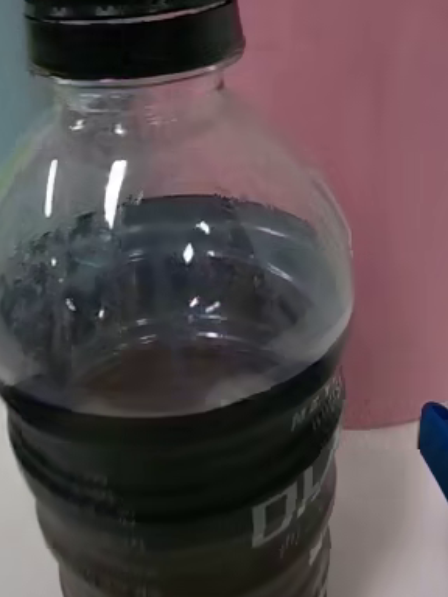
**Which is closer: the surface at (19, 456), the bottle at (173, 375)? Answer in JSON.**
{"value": "bottle at (173, 375)"}

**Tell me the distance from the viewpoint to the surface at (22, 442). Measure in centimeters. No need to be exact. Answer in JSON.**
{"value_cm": 11}

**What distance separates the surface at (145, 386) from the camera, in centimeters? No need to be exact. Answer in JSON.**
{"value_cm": 9}

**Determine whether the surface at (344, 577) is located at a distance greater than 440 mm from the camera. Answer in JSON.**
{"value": false}

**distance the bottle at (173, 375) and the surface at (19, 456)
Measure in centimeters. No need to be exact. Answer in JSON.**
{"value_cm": 4}

